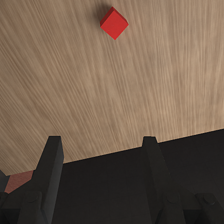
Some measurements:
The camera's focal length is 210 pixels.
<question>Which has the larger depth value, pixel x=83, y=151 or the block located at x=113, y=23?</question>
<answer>pixel x=83, y=151</answer>
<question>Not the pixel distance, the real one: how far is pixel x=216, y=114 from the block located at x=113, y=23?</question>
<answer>272 mm</answer>
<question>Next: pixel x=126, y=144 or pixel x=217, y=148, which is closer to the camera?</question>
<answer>pixel x=126, y=144</answer>
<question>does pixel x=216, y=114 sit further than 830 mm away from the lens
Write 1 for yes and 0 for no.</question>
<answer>0</answer>
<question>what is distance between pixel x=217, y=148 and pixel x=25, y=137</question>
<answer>468 mm</answer>
